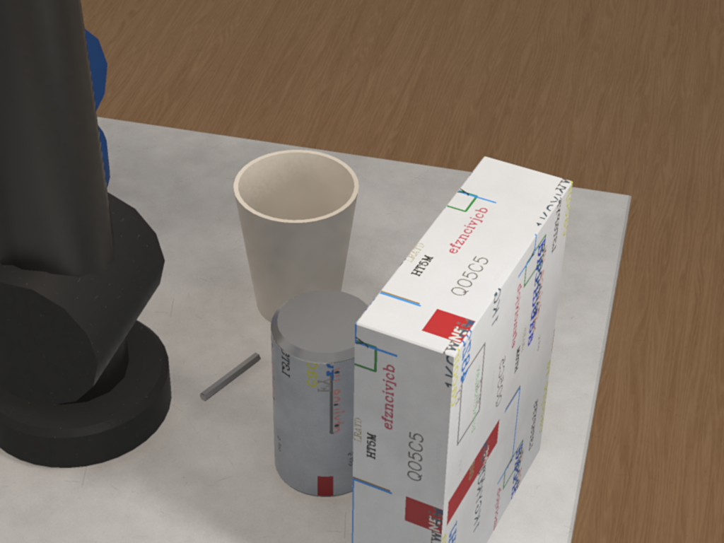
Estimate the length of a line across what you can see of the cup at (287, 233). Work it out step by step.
Actual size ~ 7.6 cm
Endpoints: (245, 242), (352, 221)
Apparent size = sqrt((352 - 245)**2 + (242 - 221)**2) = 109 px
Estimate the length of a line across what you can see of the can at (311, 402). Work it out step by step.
Actual size ~ 13.2 cm
Endpoints: (303, 493), (322, 290)
Apparent size = sqrt((322 - 303)**2 + (493 - 290)**2) = 204 px
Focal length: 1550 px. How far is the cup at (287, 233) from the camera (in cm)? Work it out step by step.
Distance from the camera = focal length * actual size / apparent size = 1550 * 7.6 / 109 = 108.1 cm
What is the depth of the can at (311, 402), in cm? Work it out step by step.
Distance from the camera = focal length * actual size / apparent size = 1550 * 13.2 / 204 = 100.3 cm
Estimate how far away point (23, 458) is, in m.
0.99
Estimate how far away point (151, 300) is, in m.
1.13
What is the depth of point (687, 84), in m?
2.74
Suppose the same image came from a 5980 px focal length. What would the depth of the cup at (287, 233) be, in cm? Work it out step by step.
Distance from the camera = focal length * actual size / apparent size = 5980 * 7.6 / 109 = 417.0 cm
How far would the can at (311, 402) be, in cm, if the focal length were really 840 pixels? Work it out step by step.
Distance from the camera = focal length * actual size / apparent size = 840 * 13.2 / 204 = 54.4 cm
